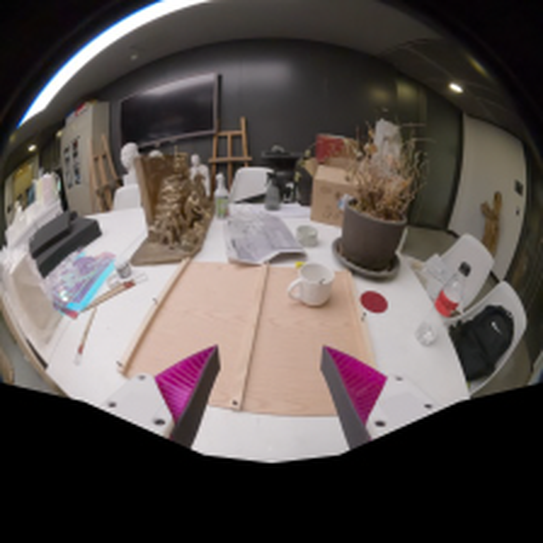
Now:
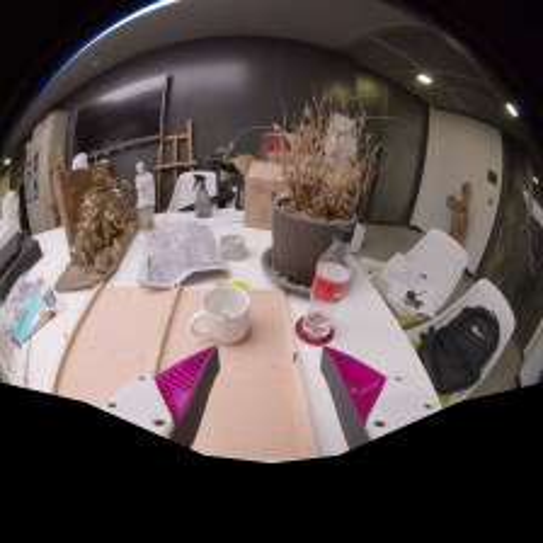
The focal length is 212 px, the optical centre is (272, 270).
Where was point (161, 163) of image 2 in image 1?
[215, 157]
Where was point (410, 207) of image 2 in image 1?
[449, 212]
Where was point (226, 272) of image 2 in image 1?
[305, 255]
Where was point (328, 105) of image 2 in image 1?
[373, 109]
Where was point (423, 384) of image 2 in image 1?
[449, 351]
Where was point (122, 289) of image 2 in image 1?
[211, 264]
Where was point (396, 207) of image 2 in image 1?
[435, 211]
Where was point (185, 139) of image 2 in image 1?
[239, 135]
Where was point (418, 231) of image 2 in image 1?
[454, 236]
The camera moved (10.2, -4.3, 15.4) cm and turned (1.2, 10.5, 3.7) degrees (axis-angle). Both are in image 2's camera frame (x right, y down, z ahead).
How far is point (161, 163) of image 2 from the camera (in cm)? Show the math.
In image 1: (215, 157)
Lens distortion: too large to triangulate
Estimated depth ≈ 196.3 cm
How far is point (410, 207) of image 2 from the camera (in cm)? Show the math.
In image 1: (449, 212)
Lens distortion: too large to triangulate
Estimated depth ≈ 323.4 cm
